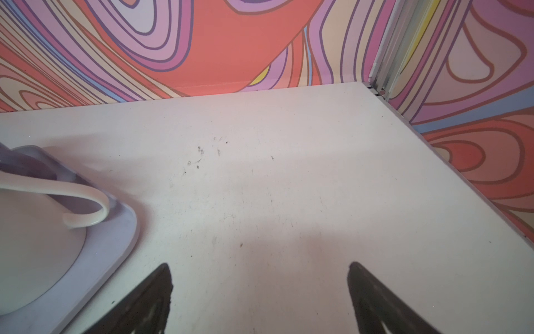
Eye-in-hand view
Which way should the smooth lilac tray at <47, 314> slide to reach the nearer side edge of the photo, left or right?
left
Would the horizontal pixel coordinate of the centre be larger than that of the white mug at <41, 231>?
yes
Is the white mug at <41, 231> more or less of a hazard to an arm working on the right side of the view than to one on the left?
less
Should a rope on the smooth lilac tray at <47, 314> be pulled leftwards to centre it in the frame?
no
